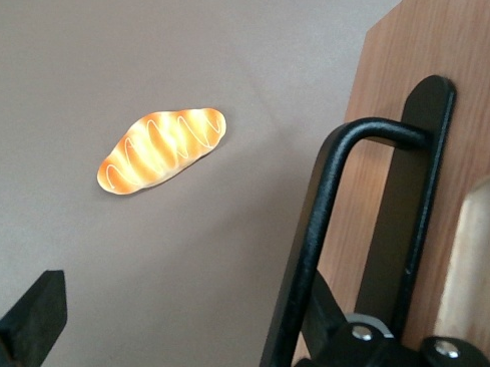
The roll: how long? Somewhere around 13.7 cm.
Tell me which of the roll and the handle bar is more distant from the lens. Probably the roll.
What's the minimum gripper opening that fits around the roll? Somewhere near 6.7 cm.
